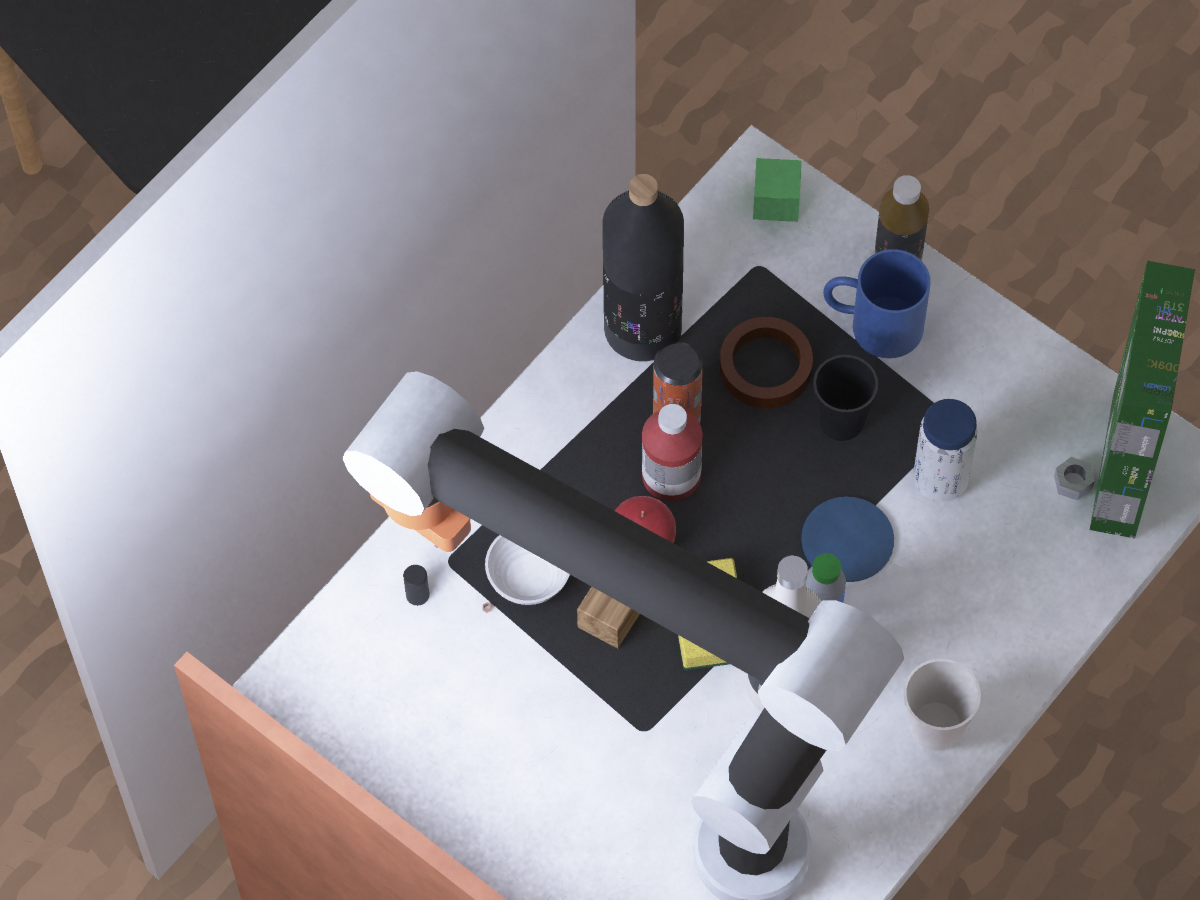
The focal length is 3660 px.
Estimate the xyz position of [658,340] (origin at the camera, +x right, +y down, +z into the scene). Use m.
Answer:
(0.065, -0.122, 4.069)

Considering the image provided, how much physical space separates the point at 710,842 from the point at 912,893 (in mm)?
916

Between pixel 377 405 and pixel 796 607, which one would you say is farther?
pixel 377 405

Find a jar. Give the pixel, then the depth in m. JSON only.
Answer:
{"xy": [945, 450], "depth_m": 3.916}

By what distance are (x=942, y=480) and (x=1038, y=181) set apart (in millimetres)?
1260

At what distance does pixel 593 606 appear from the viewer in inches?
154.24

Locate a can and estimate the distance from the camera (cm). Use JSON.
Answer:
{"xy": [678, 378], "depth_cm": 394.5}

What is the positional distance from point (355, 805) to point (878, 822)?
0.56m

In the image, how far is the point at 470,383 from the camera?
4543 millimetres

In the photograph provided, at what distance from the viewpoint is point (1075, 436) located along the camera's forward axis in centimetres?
406.1

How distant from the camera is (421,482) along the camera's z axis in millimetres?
3427

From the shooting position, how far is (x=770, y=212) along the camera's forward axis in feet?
13.68

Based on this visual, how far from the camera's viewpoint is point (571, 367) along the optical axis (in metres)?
4.11

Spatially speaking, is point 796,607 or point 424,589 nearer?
point 796,607

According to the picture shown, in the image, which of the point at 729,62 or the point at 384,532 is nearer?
the point at 384,532

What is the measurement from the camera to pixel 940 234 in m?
5.10

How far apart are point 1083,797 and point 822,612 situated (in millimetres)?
1506

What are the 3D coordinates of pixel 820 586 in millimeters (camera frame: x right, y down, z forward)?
(233, 144, 3869)

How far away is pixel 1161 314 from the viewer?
3.78 meters
